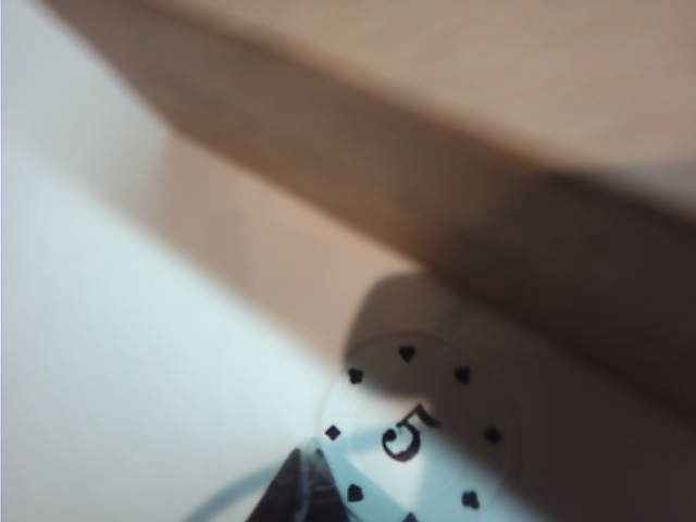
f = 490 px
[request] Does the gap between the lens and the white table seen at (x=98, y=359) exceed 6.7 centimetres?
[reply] Yes
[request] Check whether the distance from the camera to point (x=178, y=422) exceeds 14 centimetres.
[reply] No
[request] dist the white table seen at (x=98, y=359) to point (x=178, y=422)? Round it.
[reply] ~3 centimetres
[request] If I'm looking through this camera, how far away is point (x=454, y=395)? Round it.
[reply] ~9 centimetres
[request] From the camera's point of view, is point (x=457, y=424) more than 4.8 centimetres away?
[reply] Yes
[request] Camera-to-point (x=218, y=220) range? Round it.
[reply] ~12 centimetres
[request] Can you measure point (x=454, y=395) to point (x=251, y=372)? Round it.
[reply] ~4 centimetres
